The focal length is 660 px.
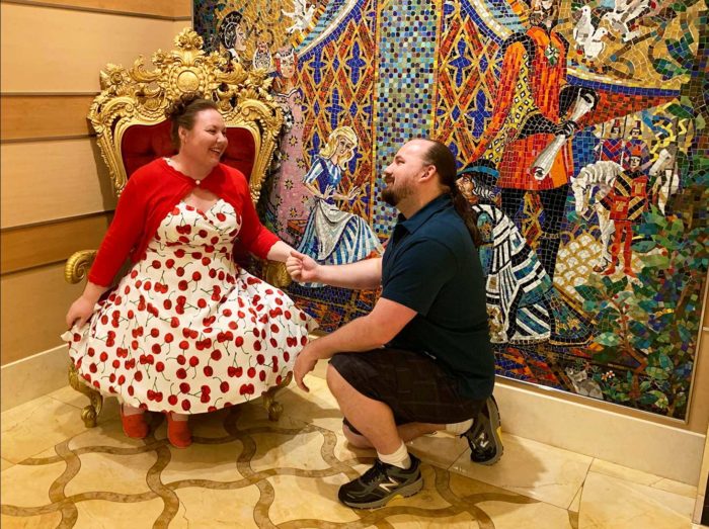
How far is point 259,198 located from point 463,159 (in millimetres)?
1077

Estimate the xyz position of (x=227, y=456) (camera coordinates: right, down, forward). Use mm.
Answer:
(-470, 712, 2441)

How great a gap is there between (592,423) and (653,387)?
271mm

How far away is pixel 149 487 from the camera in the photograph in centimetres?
225

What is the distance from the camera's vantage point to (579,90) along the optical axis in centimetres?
231

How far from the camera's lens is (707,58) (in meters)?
2.11

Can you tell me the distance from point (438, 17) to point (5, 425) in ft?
7.67

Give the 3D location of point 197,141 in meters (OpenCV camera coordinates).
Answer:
(-0.56, -0.44, 2.36)

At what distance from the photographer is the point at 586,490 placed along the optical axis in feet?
7.58

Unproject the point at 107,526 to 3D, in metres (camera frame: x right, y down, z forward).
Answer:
(-0.76, 0.81, 2.04)

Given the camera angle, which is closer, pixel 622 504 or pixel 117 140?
pixel 622 504

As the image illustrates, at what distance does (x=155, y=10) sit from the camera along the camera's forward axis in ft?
10.1

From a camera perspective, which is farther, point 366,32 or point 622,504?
point 366,32

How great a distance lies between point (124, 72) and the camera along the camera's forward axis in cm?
285

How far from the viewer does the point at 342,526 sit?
208cm

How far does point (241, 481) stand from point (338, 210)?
4.04 ft

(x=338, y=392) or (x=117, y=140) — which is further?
(x=117, y=140)

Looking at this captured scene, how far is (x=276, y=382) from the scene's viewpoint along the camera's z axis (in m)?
2.55

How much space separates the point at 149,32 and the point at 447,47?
1436 millimetres

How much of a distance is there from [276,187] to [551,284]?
1351 millimetres

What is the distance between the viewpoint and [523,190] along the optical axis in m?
2.47
